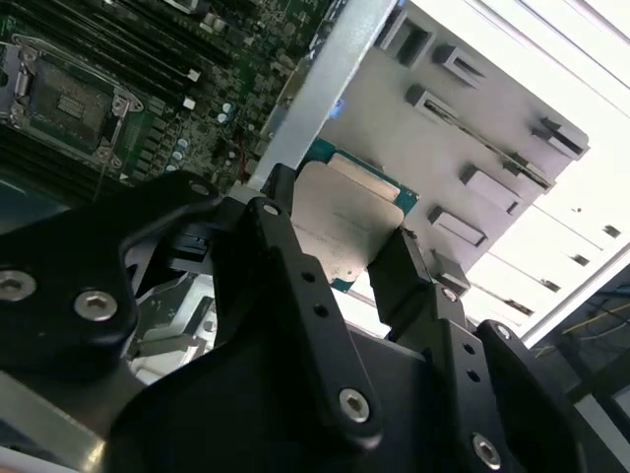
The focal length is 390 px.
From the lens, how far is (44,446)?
0.175 ft

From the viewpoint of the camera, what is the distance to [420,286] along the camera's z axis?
12.4 centimetres

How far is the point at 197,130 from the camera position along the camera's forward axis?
32.7 centimetres

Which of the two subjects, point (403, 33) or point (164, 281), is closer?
point (164, 281)

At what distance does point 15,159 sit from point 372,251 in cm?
34.8

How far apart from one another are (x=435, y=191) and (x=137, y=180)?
272mm

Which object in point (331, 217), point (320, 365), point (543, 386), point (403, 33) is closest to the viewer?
point (320, 365)

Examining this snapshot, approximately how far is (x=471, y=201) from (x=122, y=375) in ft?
1.165

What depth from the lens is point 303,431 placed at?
0.199 feet

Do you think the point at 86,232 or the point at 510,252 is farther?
the point at 510,252

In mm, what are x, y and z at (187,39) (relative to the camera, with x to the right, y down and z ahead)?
(-96, -147, 293)

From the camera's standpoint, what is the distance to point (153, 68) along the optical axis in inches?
11.89

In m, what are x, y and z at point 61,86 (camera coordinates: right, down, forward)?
(-0.201, -0.118, 0.307)

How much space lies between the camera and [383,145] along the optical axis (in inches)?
13.39

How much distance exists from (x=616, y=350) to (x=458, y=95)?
5.576 feet

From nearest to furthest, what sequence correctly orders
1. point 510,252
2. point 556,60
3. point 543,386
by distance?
1. point 543,386
2. point 556,60
3. point 510,252

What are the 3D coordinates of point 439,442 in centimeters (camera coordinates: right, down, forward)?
(2.3, 3.8, 7.0)

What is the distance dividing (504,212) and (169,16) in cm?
33.1

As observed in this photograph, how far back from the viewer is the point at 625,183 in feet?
1.192

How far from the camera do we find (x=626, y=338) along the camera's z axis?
1.483 metres

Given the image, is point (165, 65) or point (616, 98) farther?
point (616, 98)

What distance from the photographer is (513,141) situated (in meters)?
0.337
